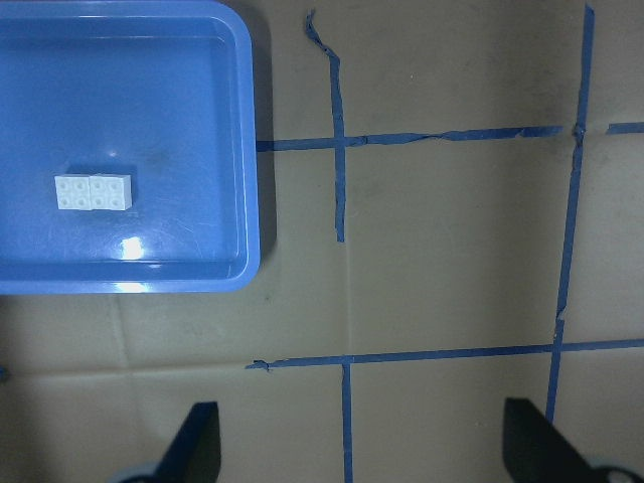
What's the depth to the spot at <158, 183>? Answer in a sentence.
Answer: The camera is separated from the spot at <158, 183> by 46.5 centimetres.
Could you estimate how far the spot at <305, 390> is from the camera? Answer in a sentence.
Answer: Relative to the camera, the spot at <305, 390> sits at a depth of 53.4 centimetres.
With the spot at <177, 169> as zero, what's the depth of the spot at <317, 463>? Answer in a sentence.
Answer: With the spot at <177, 169> set to zero depth, the spot at <317, 463> sits at 10.1 centimetres.
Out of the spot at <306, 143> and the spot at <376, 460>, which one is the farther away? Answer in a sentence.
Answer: Of the spot at <306, 143> and the spot at <376, 460>, the one with the larger depth is the spot at <376, 460>.
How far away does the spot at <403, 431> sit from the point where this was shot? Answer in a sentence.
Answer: The spot at <403, 431> has a depth from the camera of 55.1 centimetres.
